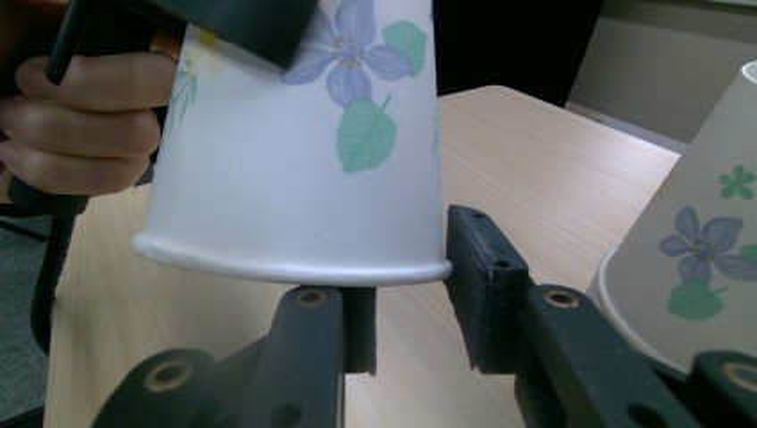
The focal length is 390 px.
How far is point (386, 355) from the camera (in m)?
0.24
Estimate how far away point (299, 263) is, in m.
0.07
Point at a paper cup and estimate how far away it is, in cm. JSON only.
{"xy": [295, 197], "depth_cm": 7.1}
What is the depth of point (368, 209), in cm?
7.5
